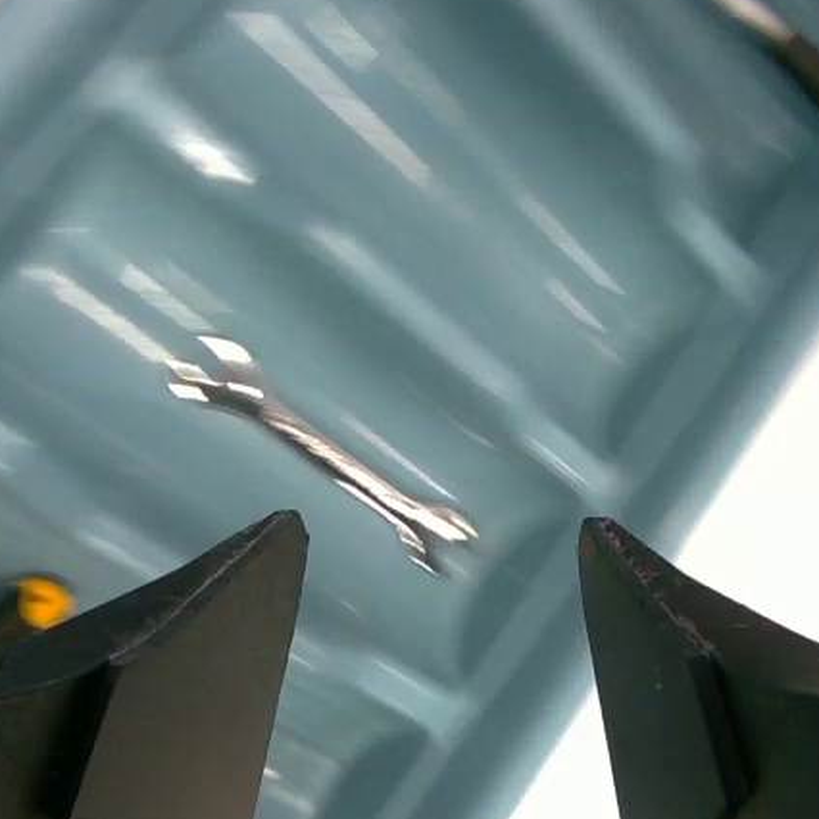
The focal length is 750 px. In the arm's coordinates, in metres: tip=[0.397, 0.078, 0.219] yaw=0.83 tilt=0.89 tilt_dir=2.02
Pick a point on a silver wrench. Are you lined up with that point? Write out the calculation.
Silver wrench: at (237, 393)
Going straight down, the gripper lands at: (275, 450)
Error right in the picture ≈ -0.016 m
Error up in the picture ≈ 0.025 m
Picture right, in the arm's axes = (cos(yaw), sin(yaw)) = (cos(0.83), sin(0.83)) = (0.675, 0.738)
Picture up, in the arm's axes = (-sin(yaw), cos(yaw)) = (-0.738, 0.675)
Move = error right × picture right + error up × picture up = -0.016 × (0.675, 0.738) + 0.025 × (-0.738, 0.675) = (-0.029, 0.005) m
Target = tip + move = (0.397, 0.078) + (-0.029, 0.005) = (0.368, 0.083) m
Distance to move = √((-0.029)² + 0.005²) = 0.029 m
Lined up (within 0.02 m)? 0.029 ≥ 0.02, so no
